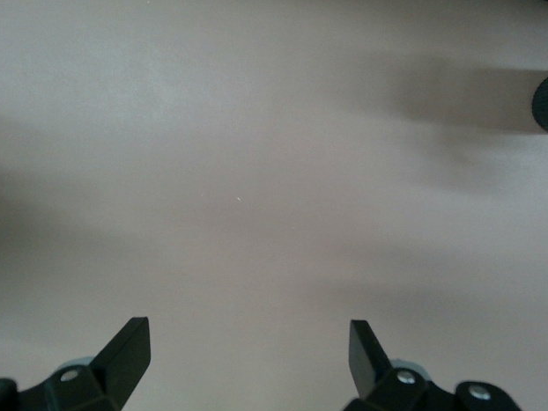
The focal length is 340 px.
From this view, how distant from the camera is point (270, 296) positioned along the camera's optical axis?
0.593m

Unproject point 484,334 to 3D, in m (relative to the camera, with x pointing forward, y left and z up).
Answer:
(0.592, -0.369, -0.227)

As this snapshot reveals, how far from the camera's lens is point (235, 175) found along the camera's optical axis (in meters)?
0.561

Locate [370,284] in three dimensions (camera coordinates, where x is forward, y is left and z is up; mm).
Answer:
(584, -166, -136)

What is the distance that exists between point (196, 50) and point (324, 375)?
0.597 metres

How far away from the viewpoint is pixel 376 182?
555 millimetres

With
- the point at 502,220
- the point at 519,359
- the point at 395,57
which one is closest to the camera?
the point at 395,57

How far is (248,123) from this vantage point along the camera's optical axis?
547mm

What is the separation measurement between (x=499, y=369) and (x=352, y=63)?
1.930 ft

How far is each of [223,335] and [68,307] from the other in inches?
11.18

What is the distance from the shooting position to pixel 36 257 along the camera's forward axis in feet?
1.956

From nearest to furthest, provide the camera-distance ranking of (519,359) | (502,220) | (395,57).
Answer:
1. (395,57)
2. (502,220)
3. (519,359)

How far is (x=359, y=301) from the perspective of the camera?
0.589 m

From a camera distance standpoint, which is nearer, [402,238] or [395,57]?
[395,57]

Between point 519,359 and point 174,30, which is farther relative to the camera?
point 519,359

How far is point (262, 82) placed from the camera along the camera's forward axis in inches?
21.08

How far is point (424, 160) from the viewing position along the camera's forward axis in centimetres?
54.7

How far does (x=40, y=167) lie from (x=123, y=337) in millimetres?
565

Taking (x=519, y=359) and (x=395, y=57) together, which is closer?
(x=395, y=57)

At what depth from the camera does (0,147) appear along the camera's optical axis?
1.857 feet

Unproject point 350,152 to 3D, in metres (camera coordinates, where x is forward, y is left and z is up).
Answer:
(0.549, -0.123, 0.085)

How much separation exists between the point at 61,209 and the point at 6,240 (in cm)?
11.7

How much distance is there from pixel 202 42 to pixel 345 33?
0.223 m
